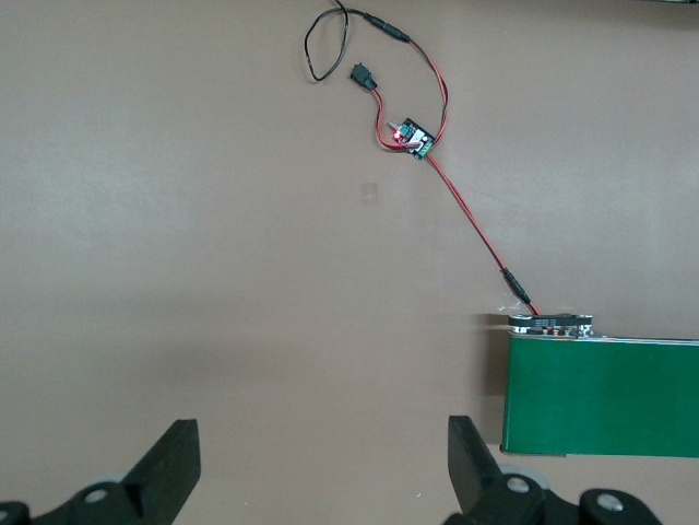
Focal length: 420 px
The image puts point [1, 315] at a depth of 57.5 cm.
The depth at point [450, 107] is 57.8 cm.
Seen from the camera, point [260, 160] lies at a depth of 57.4 cm.
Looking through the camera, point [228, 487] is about 60.1 cm away.
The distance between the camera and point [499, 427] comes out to 60.9 cm.
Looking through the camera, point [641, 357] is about 53.3 cm away.
